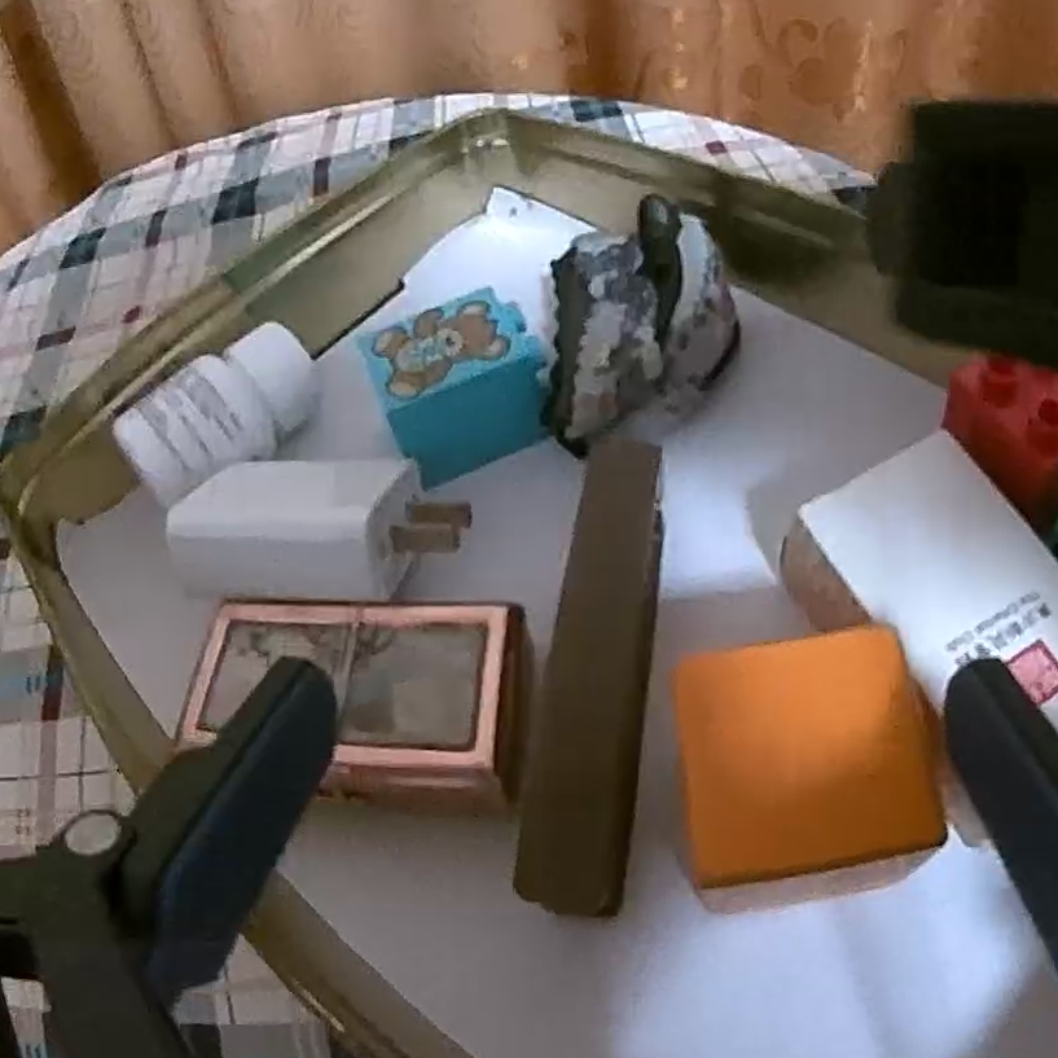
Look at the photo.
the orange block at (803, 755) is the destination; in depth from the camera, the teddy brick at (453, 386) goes closer
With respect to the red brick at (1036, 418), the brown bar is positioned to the left in the frame.
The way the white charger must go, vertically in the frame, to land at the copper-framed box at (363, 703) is down.
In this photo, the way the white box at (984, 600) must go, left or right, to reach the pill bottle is left.
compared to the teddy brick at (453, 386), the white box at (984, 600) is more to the right in this shot.
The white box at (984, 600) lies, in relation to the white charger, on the right side of it in the image.
